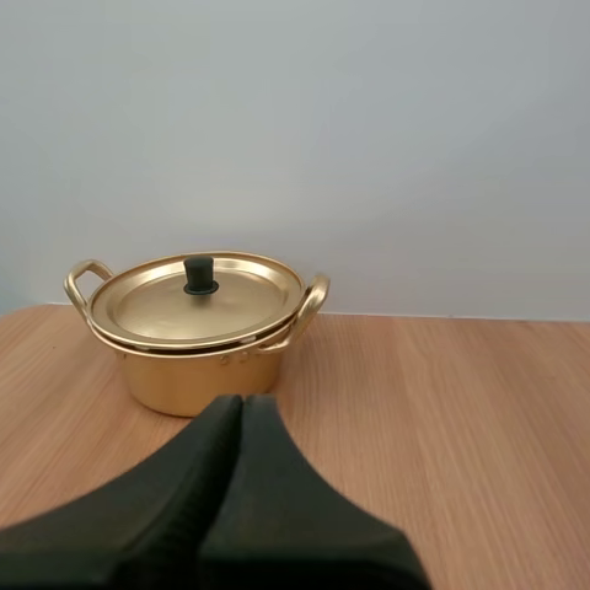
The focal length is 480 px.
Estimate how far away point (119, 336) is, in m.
0.32
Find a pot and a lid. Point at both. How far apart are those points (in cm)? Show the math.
Pot: pixel (199, 328), depth ~ 33.1 cm
Lid: pixel (192, 301), depth ~ 36.2 cm
Offset across the image ~ 2.2 cm
Depth offset = 36.2 - 33.1 = 3.1 cm
Total distance = sqrt(offset across the image**2 + depth offset**2) = sqrt(2.2**2 + 3.1**2) = 3.8 cm
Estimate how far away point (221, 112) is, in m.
0.42
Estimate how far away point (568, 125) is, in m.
0.41
